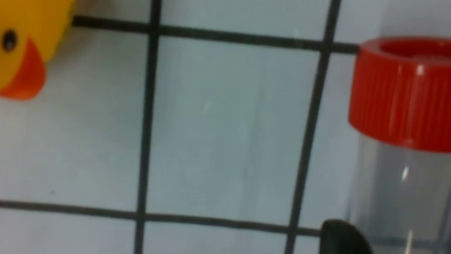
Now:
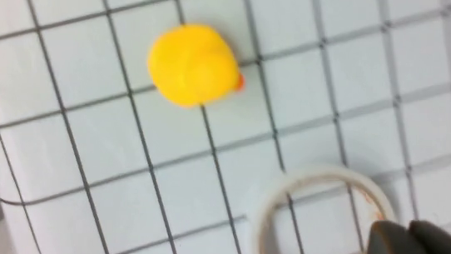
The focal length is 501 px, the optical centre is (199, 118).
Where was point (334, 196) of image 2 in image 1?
out of view
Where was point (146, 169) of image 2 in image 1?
out of view
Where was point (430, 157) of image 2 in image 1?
out of view
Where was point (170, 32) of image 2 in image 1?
out of view
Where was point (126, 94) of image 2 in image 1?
out of view
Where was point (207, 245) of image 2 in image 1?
out of view
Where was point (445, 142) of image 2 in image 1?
out of view
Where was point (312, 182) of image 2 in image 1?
out of view
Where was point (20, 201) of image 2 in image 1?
out of view
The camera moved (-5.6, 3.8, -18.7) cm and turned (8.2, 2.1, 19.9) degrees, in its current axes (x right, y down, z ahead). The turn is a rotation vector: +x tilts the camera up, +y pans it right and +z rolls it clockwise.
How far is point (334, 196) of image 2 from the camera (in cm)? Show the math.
In image 1: out of view, so can't triangulate
Depth: about 34.2 cm
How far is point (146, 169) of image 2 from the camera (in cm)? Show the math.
In image 1: out of view, so can't triangulate
Depth: about 32.1 cm
